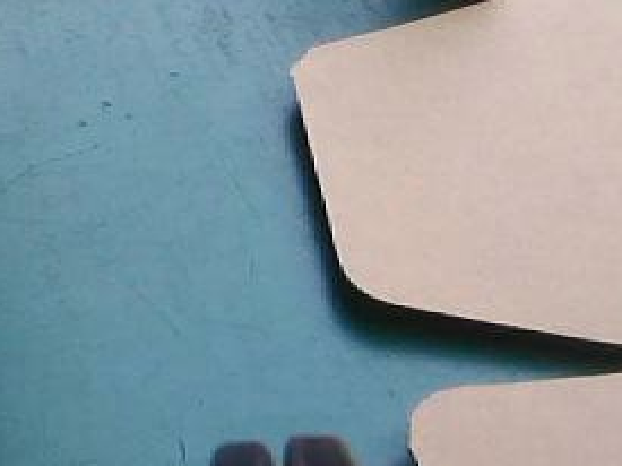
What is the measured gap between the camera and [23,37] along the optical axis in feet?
1.42

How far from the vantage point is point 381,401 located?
1.073ft

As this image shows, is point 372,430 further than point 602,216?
No

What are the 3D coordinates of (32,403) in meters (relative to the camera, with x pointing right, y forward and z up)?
(-0.079, 0.317, -0.049)

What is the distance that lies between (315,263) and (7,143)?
0.390 feet

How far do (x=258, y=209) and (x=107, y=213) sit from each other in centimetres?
5.1

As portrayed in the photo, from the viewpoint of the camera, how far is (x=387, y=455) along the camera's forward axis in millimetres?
314

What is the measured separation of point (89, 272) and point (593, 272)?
0.534ft

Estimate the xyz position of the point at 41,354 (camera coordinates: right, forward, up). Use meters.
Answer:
(-0.080, 0.329, -0.036)

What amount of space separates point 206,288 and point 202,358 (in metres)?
0.03

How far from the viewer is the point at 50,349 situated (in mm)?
330

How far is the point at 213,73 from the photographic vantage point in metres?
0.42

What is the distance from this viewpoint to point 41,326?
1.101 ft

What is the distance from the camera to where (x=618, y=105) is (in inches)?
16.88

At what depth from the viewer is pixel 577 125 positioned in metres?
0.42

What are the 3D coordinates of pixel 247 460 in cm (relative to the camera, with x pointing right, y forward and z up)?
(-0.6, 11.1, -2.3)

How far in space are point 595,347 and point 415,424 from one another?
0.07 meters

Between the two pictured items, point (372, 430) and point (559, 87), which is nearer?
point (372, 430)

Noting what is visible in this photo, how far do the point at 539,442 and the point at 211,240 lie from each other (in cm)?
12.1

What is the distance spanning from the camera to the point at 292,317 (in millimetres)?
346

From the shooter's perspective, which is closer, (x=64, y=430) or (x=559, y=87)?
(x=64, y=430)
